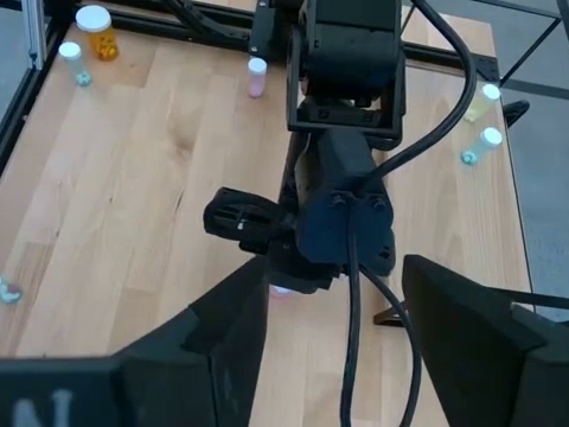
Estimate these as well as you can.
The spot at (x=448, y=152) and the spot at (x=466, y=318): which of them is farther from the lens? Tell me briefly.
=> The farther one is the spot at (x=448, y=152).
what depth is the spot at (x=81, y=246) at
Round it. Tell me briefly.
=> It's 19 inches away.
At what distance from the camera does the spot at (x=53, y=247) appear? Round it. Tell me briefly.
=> 19 inches from the camera.
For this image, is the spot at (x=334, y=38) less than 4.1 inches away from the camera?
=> no
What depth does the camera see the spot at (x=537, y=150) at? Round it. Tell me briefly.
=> The depth is 67 inches.
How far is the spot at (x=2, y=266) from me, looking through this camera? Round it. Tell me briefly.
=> The depth is 18 inches.
